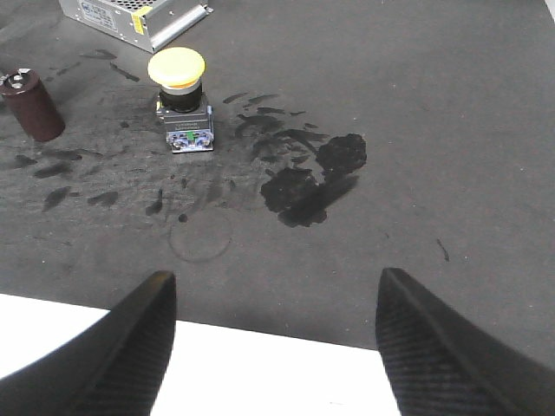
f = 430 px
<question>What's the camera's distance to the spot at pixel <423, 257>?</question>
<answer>29.2 cm.</answer>
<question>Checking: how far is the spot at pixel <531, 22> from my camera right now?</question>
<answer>46.8 cm.</answer>
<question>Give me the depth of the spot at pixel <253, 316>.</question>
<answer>26.6 cm.</answer>
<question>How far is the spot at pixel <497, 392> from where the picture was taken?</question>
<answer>6.4 cm.</answer>
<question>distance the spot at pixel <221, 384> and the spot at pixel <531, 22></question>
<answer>48.3 cm.</answer>
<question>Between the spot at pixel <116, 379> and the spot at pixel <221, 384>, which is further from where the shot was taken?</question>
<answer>The spot at pixel <221, 384>.</answer>
